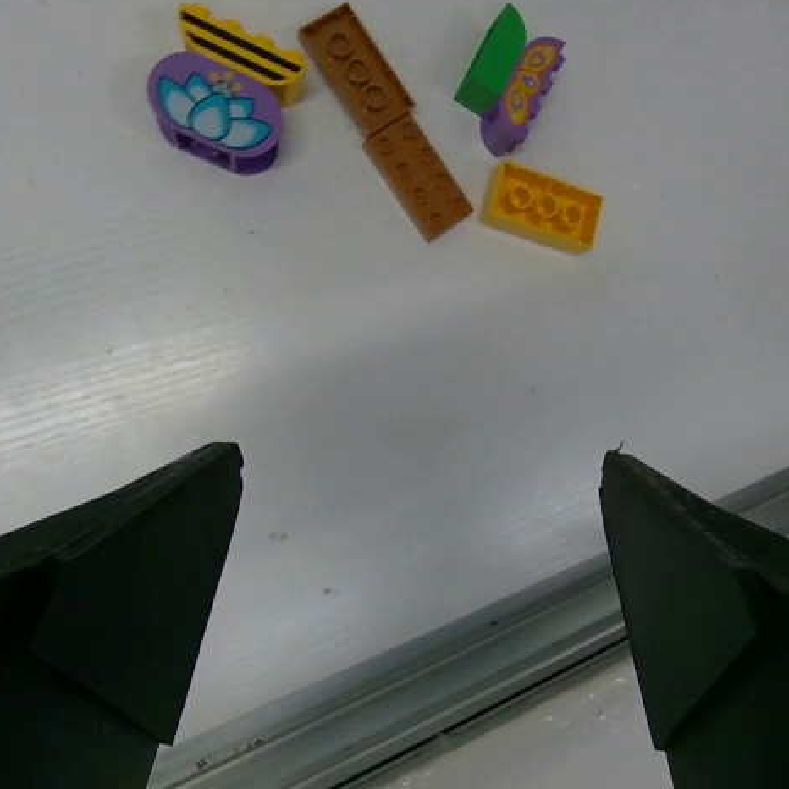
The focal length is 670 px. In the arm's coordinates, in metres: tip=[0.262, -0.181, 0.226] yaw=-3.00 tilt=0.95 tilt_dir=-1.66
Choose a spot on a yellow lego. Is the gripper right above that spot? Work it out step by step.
Yellow lego: at (532, 205)
Going straight down, the gripper lands at: (315, 433)
Gap right in the image ~ 0.116 m
Gap up in the image ~ 0.127 m
Image right, in the arm's axes = (cos(yaw), sin(yaw)) = (cos(-3.00), sin(-3.00)) = (-0.990, -0.141)
Image up, in the arm's axes = (-sin(yaw), cos(yaw)) = (0.141, -0.990)
Move = gap right * image right + gap up * image up = 0.116 * (-0.990, -0.141) + 0.127 * (0.141, -0.990) = (-0.097, -0.142) m
Target = tip + move = (0.262, -0.181) + (-0.097, -0.142) = (0.165, -0.323) m
Length of the move = sqrt((-0.097)**2 + (-0.142)**2) = 0.172 m
Lined up (within 0.02 m)? 0.172 >= 0.02, so no
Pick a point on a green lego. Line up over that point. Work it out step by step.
Green lego: at (486, 78)
Going straight down, the gripper lands at: (315, 433)
Gap right in the image ~ 0.083 m
Gap up in the image ~ 0.187 m
Image right, in the arm's axes = (cos(yaw), sin(yaw)) = (cos(-3.00), sin(-3.00)) = (-0.990, -0.141)
Image up, in the arm's axes = (-sin(yaw), cos(yaw)) = (0.141, -0.990)
Move = gap right * image right + gap up * image up = 0.083 * (-0.990, -0.141) + 0.187 * (0.141, -0.990) = (-0.056, -0.197) m
Target = tip + move = (0.262, -0.181) + (-0.056, -0.197) = (0.206, -0.378) m
Length of the move = sqrt((-0.056)**2 + (-0.197)**2) = 0.205 m
Already lined up (within 0.02 m)? 0.205 >= 0.02, so no
